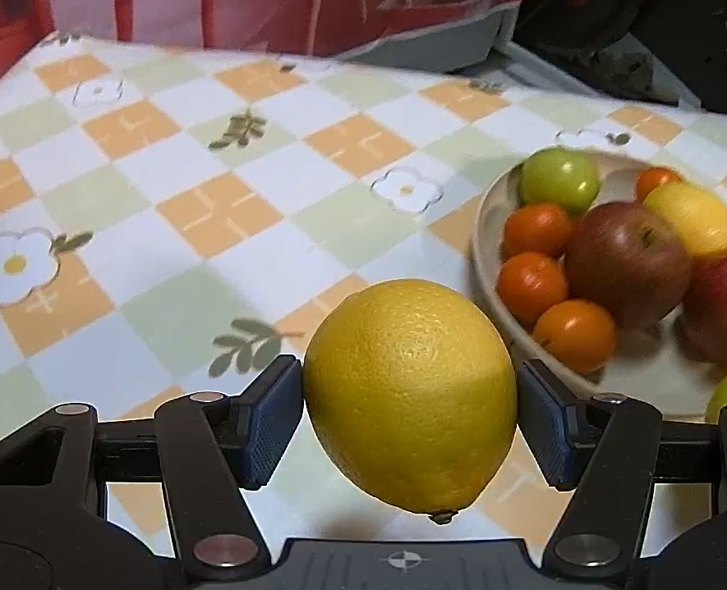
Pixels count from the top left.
**Is it the case that the point at (190, 73) is closer to the camera than the point at (158, 146)?
(A) Yes
(B) No**
B

**From the camera's point of view, is the point at (201, 74) or the point at (209, 166) farther away?
(A) the point at (209, 166)
(B) the point at (201, 74)**
B

**Tell me whether the point at (277, 407) is closer to the camera than the point at (418, 170).
(A) No
(B) Yes**
B

**Does the point at (124, 162) fall at a range of less than 40in from the camera?
(A) No
(B) Yes**
B

